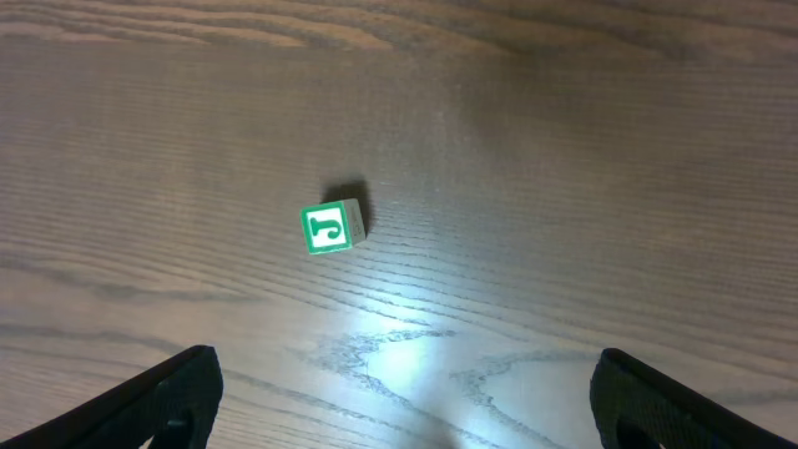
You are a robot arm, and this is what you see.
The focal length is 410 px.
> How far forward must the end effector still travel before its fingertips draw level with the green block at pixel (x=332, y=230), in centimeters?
Around 15.0 cm.
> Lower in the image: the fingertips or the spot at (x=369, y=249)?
The fingertips.
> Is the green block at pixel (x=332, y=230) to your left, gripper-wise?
Yes.
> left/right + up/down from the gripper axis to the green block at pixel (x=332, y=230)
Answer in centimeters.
Left: 4.2 cm and down: 3.9 cm.
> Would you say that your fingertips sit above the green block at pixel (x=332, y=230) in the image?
No.
